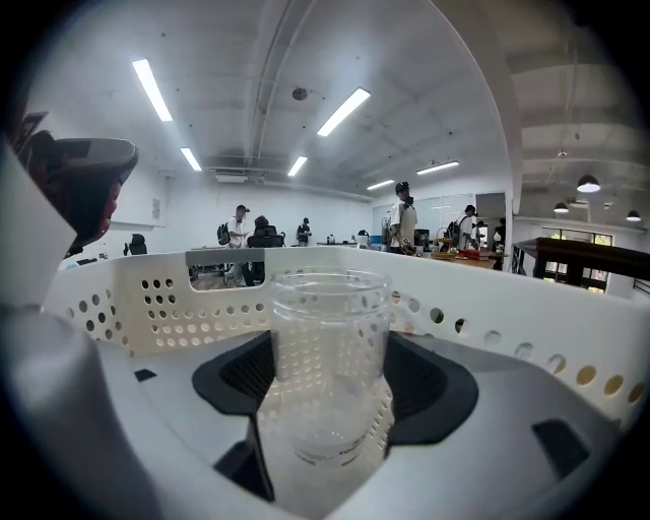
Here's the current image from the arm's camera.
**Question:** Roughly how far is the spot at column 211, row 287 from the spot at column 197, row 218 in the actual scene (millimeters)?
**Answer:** Straight line: 2879 mm.

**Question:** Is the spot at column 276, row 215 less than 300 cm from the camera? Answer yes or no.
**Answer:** No.

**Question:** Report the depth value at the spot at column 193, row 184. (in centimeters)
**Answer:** Around 367.4 cm.

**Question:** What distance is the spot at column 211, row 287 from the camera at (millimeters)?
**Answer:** Looks like 2635 mm.

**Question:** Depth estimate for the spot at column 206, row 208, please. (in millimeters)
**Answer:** That's 4013 mm.

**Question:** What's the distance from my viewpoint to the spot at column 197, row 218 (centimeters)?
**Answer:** I'd say 391.9 cm.

